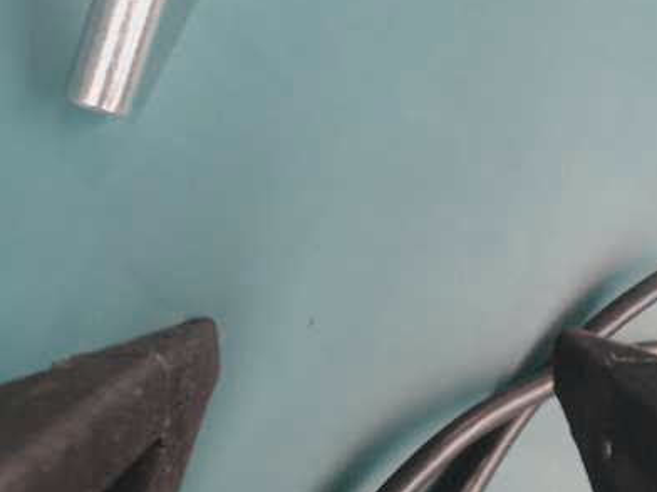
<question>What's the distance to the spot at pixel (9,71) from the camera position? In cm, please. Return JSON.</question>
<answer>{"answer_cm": 18}</answer>
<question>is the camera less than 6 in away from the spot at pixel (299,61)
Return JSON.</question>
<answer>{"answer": false}</answer>
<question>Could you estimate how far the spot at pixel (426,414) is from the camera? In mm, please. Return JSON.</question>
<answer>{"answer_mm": 198}</answer>
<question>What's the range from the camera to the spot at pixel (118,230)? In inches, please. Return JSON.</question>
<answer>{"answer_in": 7}</answer>
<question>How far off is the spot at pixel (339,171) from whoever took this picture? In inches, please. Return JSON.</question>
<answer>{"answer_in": 8}</answer>
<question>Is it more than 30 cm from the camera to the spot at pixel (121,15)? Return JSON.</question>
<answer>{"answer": false}</answer>
